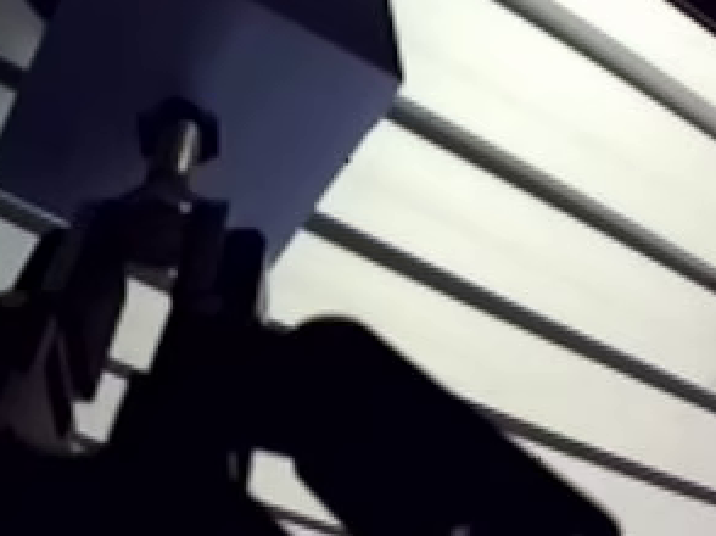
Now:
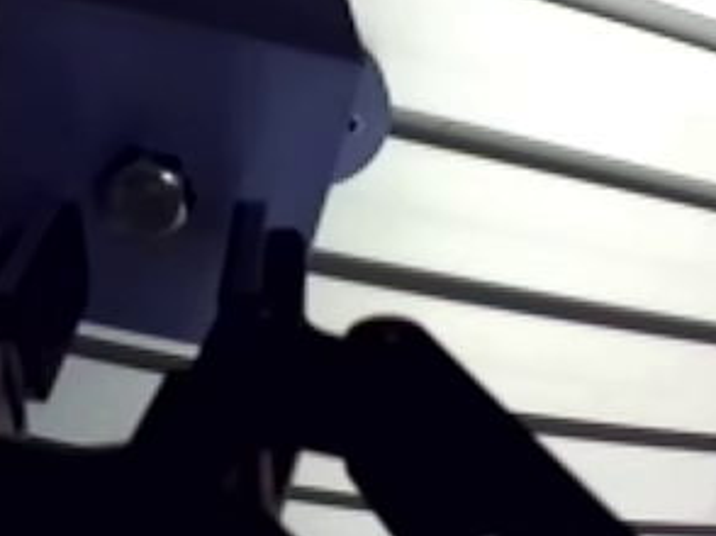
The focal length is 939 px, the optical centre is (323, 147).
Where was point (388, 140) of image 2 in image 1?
[382, 121]
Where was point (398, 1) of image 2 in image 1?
[423, 0]
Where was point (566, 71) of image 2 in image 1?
[553, 102]
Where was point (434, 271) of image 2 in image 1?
[384, 241]
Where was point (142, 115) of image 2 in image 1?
[192, 70]
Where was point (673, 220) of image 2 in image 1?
[605, 252]
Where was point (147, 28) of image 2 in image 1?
out of view
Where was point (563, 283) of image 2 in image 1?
[493, 281]
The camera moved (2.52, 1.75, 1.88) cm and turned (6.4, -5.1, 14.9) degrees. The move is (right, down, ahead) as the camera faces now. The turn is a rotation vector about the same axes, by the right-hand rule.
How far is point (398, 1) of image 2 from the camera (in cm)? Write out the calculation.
In image 1: (423, 0)
Lens distortion: small
With the camera's turn undone = (423, 0) rotated by (-6.4, 5.1, -14.9) degrees = (478, 72)
Parallax in x = 478 - 398 = 80 px
Pixels from centre = 478 - 323 = 155 px
Depth = (focal length × move right - pixels from centre × move ahead) / parallax = (939 × 2.52 - 155 × 1.88) / 80 = (2366.28 - 291.4) / 80 = 2074.88 / 80 = 25.9 cm
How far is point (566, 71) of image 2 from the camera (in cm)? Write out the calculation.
In image 1: (553, 102)
Lens distortion: small
With the camera's turn undone = (553, 102) rotated by (-6.4, 5.1, -14.9) degrees = (636, 136)
Parallax in x = 636 - 566 = 70 px
Pixels from centre = 636 - 323 = 313 px
Depth = (focal length × move right - pixels from centre × move ahead) / parallax = (939 × 2.52 - 313 × 1.88) / 70 = (2366.28 - 588.44) / 70 = 1777.84 / 70 = 25.4 cm
